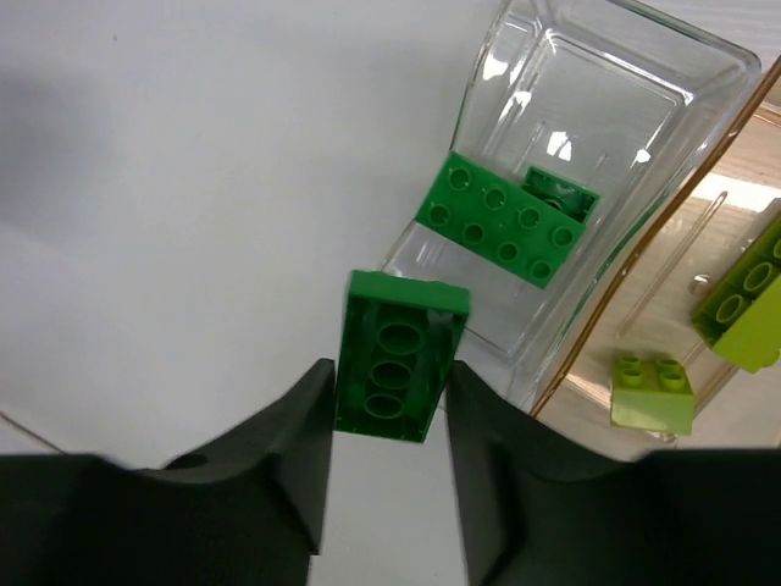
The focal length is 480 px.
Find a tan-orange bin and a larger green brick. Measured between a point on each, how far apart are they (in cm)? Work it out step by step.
Tan-orange bin: at (683, 239), depth ≈ 21.1 cm
Larger green brick: at (503, 219), depth ≈ 19.5 cm
Difference across the image ≈ 8.4 cm
Depth difference = 21.1 - 19.5 = 1.6 cm
Straight-line distance = √(difference across the image² + depth difference²) = √(8.4² + 1.6²) = 8.6 cm
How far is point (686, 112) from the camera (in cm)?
19.9
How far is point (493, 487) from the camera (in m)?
0.075
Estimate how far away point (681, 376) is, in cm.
20.8
